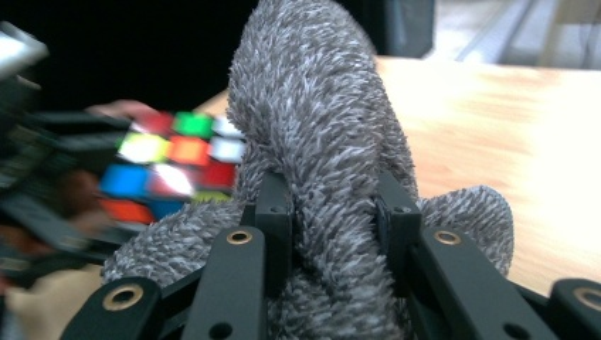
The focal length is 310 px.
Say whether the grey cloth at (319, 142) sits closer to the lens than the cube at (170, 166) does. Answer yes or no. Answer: yes
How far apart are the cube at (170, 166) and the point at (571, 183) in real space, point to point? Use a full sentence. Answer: The Euclidean distance from the cube at (170, 166) to the point at (571, 183) measures 0.317 m.
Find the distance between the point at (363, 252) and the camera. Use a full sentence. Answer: By my estimate, the point at (363, 252) is 0.074 m from the camera.
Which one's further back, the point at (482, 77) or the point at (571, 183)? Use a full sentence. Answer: Looking at the point at (482, 77) and the point at (571, 183), the one further back is the point at (482, 77).
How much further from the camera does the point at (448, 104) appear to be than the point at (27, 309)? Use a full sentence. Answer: The depth of the point at (448, 104) exceeds that of the point at (27, 309) by 0.104 m.
